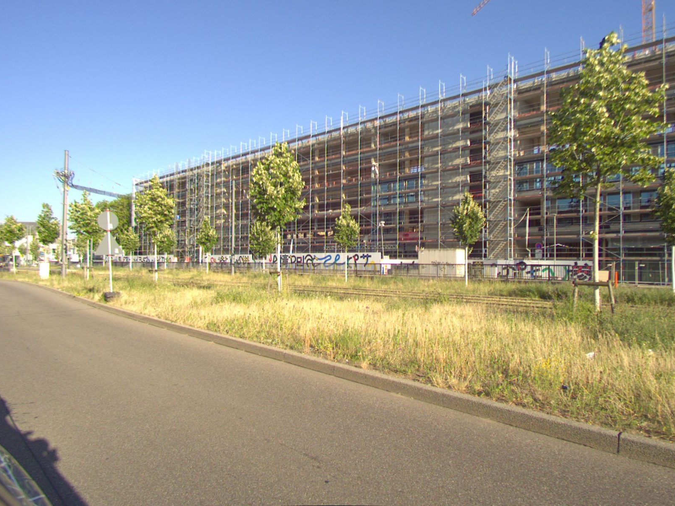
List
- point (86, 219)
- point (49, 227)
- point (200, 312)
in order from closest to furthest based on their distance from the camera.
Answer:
point (200, 312) < point (86, 219) < point (49, 227)

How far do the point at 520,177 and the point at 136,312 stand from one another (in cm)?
4053

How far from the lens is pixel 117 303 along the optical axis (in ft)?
41.6

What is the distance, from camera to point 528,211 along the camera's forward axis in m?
47.3

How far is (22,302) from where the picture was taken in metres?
15.4

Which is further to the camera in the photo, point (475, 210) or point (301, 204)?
point (475, 210)

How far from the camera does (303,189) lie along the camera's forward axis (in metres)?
15.4

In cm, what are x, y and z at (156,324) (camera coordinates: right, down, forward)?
(-389, 148, 905)

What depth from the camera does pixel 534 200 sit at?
43589 mm

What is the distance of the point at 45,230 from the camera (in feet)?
115

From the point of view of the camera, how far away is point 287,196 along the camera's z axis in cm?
1518

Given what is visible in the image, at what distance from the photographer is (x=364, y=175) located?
6430 cm

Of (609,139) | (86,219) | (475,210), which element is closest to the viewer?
(609,139)

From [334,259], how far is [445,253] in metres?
14.3

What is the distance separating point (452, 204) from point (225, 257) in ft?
137

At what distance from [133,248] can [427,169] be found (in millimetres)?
41904

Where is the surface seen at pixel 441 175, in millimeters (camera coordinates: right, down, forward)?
(12485, -8996, 50217)

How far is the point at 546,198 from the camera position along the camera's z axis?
41.6 metres

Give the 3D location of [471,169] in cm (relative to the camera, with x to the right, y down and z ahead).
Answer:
(1518, -918, 4757)

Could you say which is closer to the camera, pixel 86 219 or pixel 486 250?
pixel 86 219

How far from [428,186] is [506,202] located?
1079 cm

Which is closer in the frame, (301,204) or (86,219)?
(301,204)

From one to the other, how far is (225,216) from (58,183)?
148ft
